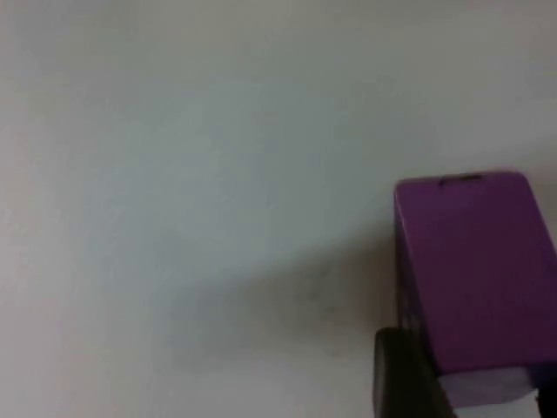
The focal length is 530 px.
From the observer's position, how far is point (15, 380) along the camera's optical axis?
132 mm

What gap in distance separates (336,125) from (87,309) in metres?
0.073

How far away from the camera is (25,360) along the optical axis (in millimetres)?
131

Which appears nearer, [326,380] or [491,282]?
[491,282]

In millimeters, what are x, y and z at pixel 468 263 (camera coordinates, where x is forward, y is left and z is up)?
(113, -40, -8)

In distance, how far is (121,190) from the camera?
12.2 cm

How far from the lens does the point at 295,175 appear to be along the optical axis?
12.2 centimetres

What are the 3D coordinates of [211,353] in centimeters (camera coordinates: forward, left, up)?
(13.3, 1.7, -3.2)

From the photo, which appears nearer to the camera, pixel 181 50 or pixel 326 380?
pixel 181 50

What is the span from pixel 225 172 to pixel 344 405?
0.068 meters

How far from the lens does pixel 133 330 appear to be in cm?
13.0

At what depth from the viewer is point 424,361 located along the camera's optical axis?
9.9 centimetres

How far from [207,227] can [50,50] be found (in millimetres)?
51

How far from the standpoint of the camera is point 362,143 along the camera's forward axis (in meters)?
0.121

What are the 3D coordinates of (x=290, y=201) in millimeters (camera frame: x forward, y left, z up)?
(123, -3, 5)

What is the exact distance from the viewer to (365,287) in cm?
13.0

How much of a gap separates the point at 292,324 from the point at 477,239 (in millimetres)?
48

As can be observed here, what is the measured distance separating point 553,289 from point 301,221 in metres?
0.055

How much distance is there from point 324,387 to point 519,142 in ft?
0.249

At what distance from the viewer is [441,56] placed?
0.116 metres
